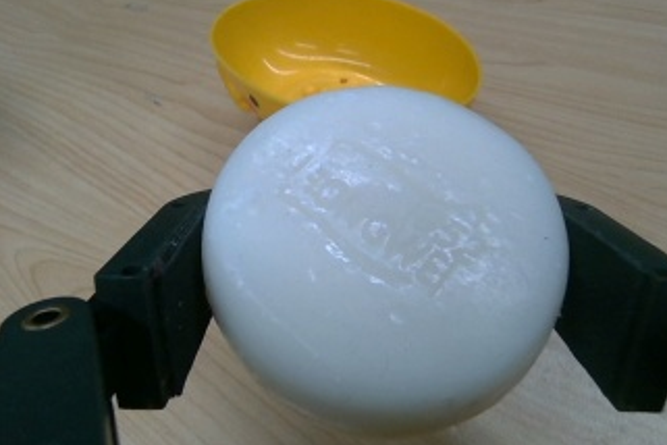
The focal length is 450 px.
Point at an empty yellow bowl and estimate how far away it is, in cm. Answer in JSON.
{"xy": [343, 42], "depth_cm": 21.4}
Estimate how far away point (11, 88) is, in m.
0.30
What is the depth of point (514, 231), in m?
0.07
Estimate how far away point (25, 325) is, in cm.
6.3
